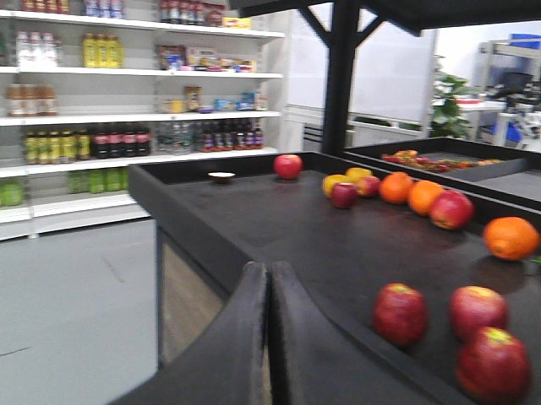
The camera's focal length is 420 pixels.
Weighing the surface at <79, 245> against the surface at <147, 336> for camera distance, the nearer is the surface at <147, 336>.
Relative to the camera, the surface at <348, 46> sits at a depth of 4.9 feet.
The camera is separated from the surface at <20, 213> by 8.3 feet.
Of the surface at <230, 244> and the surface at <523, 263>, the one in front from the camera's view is the surface at <230, 244>.
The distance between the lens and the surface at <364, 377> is 0.2 feet.
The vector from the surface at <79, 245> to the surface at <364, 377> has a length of 8.8 feet.
